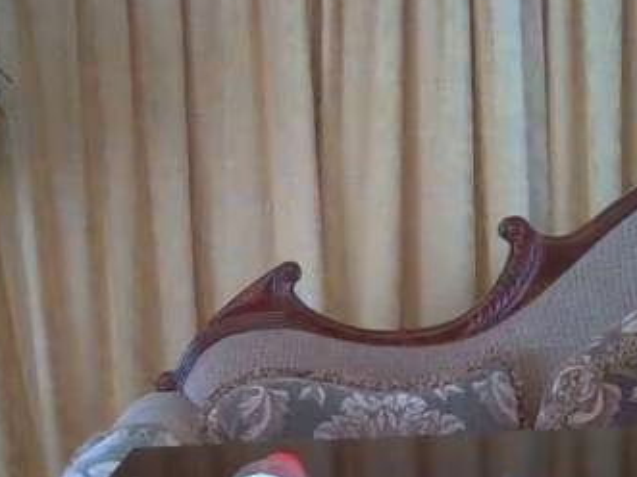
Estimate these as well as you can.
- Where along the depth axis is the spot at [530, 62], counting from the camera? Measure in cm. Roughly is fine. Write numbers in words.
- two hundred thirty-six centimetres
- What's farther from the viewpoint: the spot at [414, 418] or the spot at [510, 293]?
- the spot at [510, 293]
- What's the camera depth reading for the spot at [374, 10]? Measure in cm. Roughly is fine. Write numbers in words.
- two hundred thirty-eight centimetres
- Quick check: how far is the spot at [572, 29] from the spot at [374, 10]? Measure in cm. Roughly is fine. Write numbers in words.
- sixty centimetres
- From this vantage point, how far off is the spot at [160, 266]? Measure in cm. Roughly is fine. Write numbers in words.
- two hundred forty centimetres
